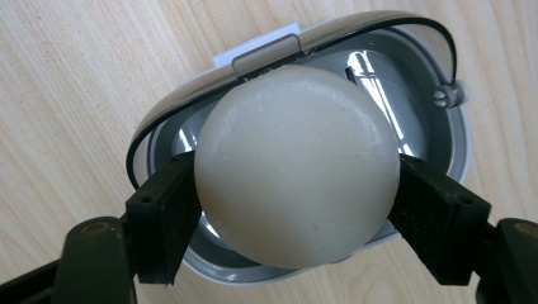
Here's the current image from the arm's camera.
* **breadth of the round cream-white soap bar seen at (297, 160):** 0.060 m.
